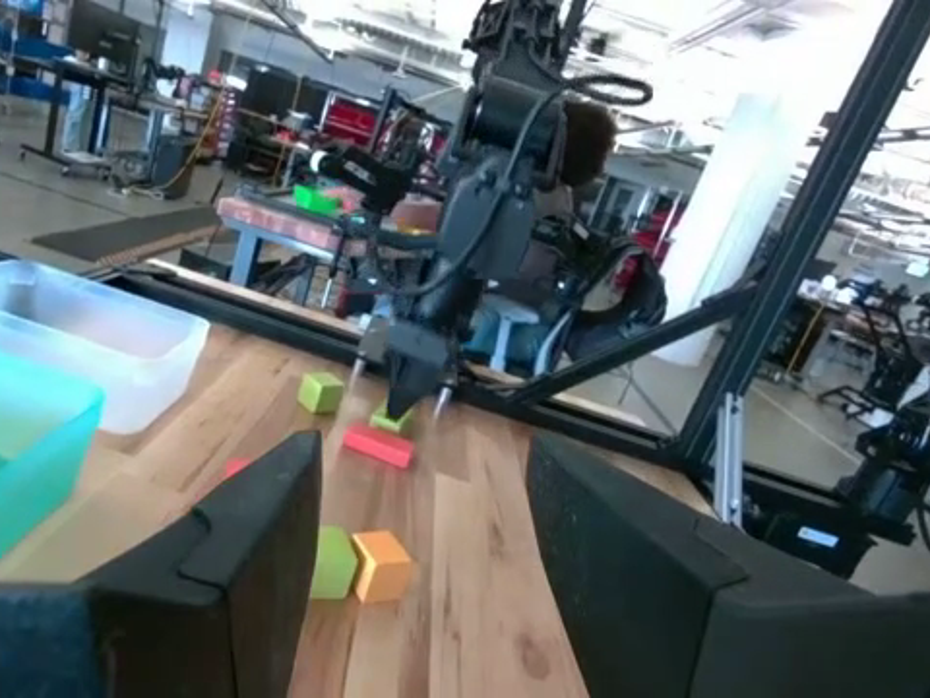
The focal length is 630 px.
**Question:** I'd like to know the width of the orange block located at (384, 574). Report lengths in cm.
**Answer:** About 3.3 cm.

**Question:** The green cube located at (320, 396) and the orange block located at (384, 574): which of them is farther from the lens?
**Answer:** The green cube.

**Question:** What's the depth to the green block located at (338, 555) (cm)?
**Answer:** About 36.2 cm.

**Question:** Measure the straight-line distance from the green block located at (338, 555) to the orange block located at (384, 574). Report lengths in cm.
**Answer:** About 3.2 cm.

